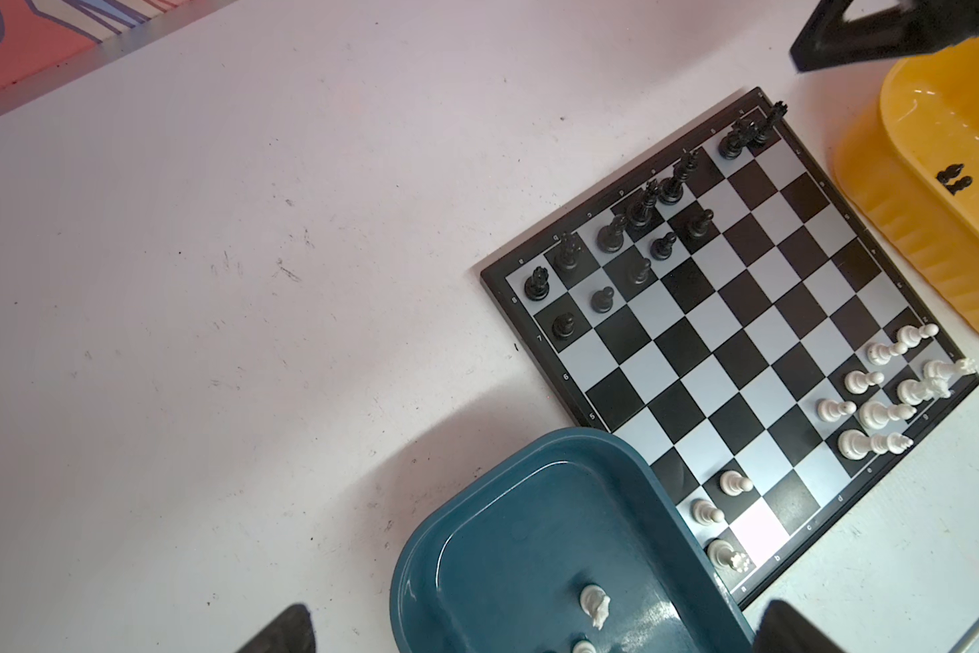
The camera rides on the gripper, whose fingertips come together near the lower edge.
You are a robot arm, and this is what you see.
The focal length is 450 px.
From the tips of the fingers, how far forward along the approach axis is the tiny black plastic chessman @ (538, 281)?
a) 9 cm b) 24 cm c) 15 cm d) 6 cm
b)

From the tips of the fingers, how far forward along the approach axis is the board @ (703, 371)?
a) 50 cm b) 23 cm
b)

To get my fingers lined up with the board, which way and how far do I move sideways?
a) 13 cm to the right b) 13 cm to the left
a)

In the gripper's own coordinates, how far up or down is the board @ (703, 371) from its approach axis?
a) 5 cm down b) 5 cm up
a)

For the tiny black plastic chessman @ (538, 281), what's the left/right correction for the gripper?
1 cm to the right

